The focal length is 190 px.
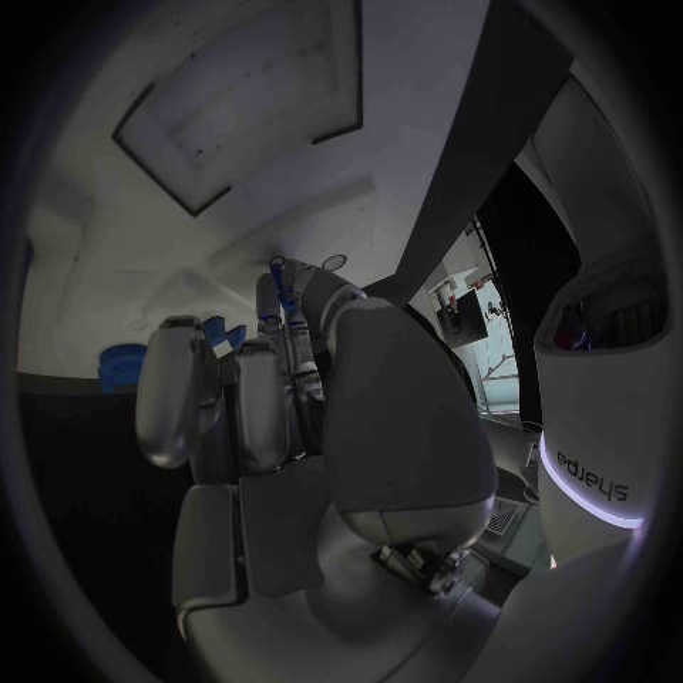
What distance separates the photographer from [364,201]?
0.10 m

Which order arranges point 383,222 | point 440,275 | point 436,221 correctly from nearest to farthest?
1. point 383,222
2. point 436,221
3. point 440,275

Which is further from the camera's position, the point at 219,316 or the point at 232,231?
the point at 219,316

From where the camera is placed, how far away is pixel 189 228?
75 mm

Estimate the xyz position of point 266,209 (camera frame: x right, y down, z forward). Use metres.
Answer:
(-0.037, -0.056, 0.089)

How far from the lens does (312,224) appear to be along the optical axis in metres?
0.11

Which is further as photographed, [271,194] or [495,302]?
[495,302]

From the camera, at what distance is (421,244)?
0.21 metres

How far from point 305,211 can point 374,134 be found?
0.162 feet

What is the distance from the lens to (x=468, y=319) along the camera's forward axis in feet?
4.95

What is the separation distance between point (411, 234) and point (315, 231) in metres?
0.12

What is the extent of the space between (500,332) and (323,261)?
12.830ft

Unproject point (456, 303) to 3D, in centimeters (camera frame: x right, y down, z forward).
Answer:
(113.0, -28.2, 159.7)

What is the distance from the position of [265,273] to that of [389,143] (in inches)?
4.10

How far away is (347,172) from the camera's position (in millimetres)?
87

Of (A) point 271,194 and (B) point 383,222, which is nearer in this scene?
(A) point 271,194

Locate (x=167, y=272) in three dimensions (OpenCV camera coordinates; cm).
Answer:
(-10.4, -3.4, 8.8)

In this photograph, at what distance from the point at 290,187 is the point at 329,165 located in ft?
0.07

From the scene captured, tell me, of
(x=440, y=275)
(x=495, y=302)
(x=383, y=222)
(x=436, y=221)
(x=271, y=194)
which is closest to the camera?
(x=271, y=194)

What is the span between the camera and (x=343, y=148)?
0.240 feet

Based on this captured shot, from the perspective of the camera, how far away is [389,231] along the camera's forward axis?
0.512ft

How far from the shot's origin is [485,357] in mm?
3095

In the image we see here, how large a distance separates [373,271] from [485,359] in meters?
4.10
